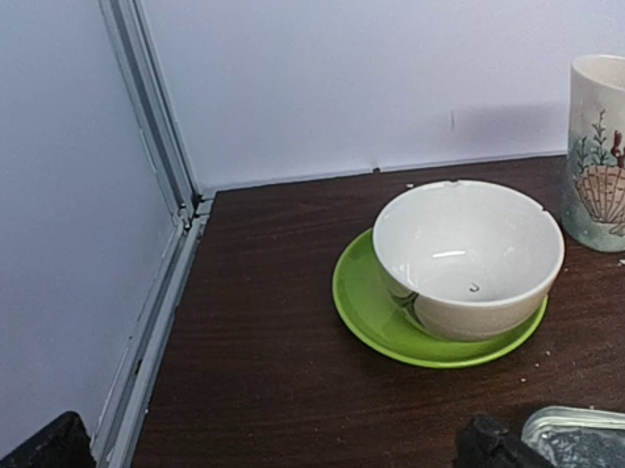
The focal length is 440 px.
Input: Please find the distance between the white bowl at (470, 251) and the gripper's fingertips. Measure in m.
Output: 0.245 meters in a straight line.
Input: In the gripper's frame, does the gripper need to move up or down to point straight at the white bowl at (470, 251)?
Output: The gripper should go down.
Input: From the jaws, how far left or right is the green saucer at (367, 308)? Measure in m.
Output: Just about 0.063 meters to the right.
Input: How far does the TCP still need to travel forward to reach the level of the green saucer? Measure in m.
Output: Roughly 0.174 meters ahead of the tips.
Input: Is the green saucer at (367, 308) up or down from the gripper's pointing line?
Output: The gripper should go down.
